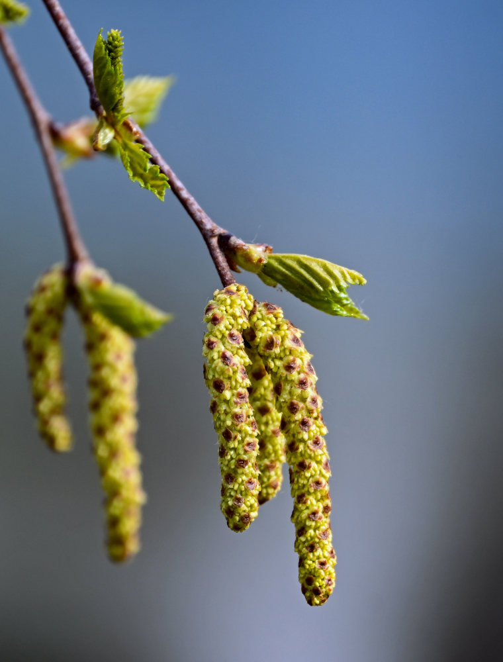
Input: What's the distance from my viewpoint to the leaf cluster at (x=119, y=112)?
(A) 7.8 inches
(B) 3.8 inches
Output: (B) 3.8 inches
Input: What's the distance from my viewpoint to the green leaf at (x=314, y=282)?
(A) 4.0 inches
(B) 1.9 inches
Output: (A) 4.0 inches
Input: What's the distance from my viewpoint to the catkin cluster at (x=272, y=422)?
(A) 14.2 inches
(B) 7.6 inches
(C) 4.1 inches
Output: (C) 4.1 inches
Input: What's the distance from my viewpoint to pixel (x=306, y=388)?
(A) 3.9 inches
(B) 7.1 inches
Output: (A) 3.9 inches
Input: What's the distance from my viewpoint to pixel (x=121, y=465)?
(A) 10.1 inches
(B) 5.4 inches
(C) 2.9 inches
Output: (C) 2.9 inches
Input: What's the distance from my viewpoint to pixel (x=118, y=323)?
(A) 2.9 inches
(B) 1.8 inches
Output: (A) 2.9 inches
